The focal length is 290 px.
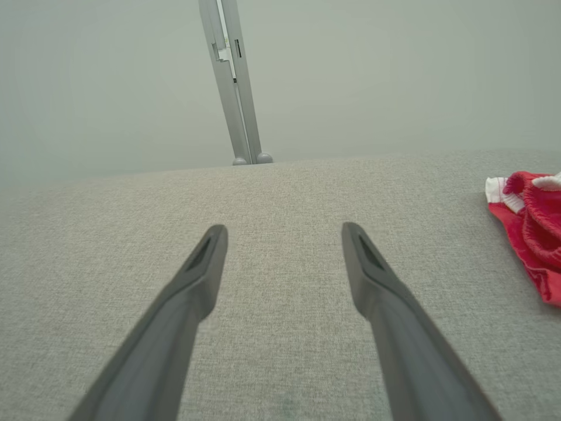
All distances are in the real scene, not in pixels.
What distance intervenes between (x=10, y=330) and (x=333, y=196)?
1.012 feet

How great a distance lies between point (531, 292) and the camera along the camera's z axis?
0.641 ft

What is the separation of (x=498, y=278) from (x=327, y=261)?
0.122 metres

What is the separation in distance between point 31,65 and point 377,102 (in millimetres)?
806

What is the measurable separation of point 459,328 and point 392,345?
0.488ft

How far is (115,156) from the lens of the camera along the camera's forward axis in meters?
0.766

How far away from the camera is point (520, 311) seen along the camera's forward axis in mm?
186

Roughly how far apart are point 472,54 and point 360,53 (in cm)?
22.5

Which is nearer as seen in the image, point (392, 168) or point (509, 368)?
point (509, 368)

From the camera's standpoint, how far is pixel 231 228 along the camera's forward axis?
28.2 centimetres

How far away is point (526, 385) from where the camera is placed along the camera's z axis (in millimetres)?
153

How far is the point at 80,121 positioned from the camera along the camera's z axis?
0.712 metres

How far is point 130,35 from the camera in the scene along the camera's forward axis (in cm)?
59.0

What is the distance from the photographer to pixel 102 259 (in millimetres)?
267

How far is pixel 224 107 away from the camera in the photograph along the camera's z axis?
2.222 feet

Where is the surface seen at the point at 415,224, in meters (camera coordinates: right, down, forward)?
(0.121, 0.012, 0.261)

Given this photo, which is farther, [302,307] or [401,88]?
[401,88]

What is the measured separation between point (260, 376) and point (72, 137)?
838 millimetres

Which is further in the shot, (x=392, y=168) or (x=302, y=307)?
(x=392, y=168)

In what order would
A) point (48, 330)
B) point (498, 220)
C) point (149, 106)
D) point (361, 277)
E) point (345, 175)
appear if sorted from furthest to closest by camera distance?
point (149, 106)
point (345, 175)
point (498, 220)
point (48, 330)
point (361, 277)

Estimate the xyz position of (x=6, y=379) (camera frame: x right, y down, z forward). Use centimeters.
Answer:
(-18.8, 11.6, 18.3)

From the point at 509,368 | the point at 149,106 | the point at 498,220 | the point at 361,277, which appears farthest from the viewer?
the point at 149,106

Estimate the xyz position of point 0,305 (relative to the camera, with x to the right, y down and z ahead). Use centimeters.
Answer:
(-24.5, 8.3, 23.6)
